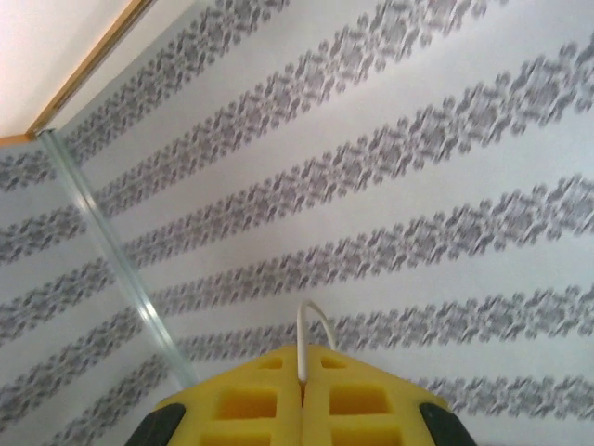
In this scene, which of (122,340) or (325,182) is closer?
(325,182)

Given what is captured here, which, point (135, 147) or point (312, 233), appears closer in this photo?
point (312, 233)

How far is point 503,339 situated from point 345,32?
467 mm

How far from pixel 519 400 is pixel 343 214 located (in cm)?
37.5

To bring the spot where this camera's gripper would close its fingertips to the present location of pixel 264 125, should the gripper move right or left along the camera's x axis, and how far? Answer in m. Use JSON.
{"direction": "left", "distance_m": 0.052}

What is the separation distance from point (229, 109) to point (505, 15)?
39.1cm

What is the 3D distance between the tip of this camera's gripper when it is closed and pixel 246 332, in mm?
717

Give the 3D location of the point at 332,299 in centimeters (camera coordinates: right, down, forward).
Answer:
(6.1, 12.5, 63.1)

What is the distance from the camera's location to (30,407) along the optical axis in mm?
683

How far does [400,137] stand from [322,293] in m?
0.296

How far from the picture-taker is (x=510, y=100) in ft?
1.320

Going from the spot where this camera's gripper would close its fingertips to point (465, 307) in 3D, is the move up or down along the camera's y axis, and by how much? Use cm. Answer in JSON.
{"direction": "down", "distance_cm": 7.9}

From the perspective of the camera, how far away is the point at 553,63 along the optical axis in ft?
1.223

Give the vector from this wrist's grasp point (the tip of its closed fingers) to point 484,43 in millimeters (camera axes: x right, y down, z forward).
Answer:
(204, -236, 301)

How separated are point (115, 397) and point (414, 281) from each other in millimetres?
700

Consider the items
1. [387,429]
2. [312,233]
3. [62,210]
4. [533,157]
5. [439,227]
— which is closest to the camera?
[387,429]

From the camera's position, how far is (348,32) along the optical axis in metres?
0.460

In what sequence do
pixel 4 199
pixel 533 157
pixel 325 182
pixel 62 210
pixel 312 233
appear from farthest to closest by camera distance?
1. pixel 62 210
2. pixel 4 199
3. pixel 312 233
4. pixel 325 182
5. pixel 533 157

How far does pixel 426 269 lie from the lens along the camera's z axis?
1.731ft

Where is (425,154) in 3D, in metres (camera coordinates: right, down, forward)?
(0.165, -0.093, 0.469)

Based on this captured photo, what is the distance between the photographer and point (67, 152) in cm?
83.2

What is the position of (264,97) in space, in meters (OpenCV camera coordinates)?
(-0.050, -0.196, 0.552)

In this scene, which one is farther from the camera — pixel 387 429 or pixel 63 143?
pixel 63 143

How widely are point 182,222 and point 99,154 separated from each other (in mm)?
246

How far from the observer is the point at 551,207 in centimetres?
42.1

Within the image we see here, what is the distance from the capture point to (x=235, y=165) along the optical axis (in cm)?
62.6

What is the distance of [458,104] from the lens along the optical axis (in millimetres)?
429
